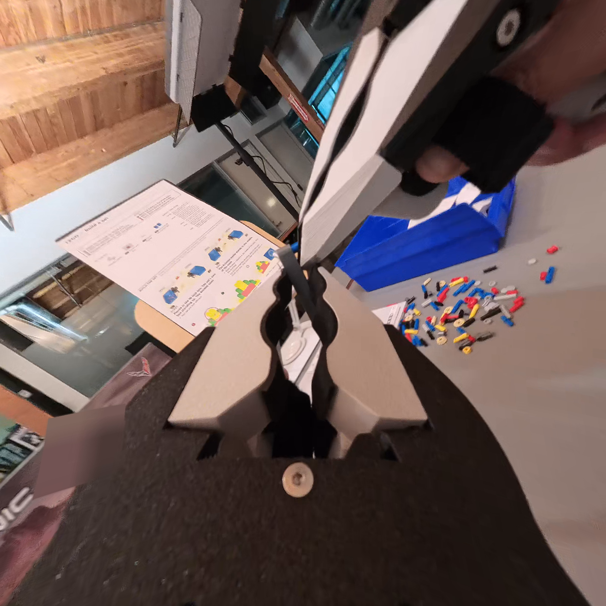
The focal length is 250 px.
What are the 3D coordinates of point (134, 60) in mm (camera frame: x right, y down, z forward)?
(-1782, -2559, 2686)

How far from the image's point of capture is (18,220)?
2.904 m

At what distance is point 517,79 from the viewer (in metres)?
0.080

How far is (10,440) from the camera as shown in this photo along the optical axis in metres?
1.921

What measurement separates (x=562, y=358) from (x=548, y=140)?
8.20 inches

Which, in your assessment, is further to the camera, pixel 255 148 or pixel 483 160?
pixel 255 148

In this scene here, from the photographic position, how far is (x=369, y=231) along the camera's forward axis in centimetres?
65.0

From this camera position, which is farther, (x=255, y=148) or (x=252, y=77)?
(x=255, y=148)

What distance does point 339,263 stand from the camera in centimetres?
57.6

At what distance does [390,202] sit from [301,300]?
0.064 metres

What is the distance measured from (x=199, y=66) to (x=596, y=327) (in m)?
0.901

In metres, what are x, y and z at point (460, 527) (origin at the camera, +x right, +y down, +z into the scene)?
(0.027, 0.039, 0.044)

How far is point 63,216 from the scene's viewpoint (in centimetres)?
313.3

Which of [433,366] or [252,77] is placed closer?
[433,366]

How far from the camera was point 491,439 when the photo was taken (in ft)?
0.199

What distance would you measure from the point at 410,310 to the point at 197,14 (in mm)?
654

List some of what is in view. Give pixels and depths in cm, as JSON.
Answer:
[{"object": "blue bin", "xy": [423, 242], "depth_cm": 42.2}, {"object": "dark grey beam", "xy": [300, 282], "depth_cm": 13.3}, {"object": "grey table", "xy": [491, 410], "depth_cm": 23.5}]

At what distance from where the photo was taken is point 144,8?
8.967ft
